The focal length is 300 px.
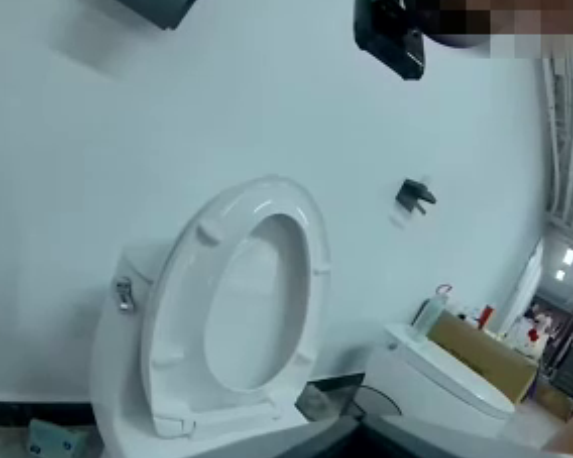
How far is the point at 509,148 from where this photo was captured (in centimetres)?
173.4

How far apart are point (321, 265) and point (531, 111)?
227.1 cm

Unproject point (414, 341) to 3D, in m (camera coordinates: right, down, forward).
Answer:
(0.562, 0.502, 1.214)

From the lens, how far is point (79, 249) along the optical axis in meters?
0.622

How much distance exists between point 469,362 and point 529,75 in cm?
192.3

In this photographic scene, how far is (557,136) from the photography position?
2.119 meters

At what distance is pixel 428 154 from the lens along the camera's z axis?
1.220m

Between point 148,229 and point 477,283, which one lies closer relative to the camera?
point 148,229

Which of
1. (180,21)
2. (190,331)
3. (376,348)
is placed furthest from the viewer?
(376,348)

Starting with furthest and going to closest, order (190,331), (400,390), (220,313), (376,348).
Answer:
(376,348), (400,390), (220,313), (190,331)

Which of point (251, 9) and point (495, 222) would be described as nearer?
point (251, 9)

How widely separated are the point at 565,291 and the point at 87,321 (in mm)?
5878

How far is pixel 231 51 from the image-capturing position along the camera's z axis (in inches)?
25.99

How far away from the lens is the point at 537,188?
101.38 inches

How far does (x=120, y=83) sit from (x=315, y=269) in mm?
532

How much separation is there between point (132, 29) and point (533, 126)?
260.3 cm

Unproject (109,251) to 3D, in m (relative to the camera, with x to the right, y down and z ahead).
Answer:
(-0.397, 0.041, 0.663)

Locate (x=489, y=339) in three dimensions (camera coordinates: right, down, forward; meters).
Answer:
(1.147, 0.624, 1.421)

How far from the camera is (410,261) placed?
4.761 feet

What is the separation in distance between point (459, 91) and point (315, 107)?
0.798 metres

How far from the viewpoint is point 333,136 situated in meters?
0.909

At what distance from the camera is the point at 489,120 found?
143.1 cm

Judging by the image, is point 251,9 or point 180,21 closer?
point 180,21
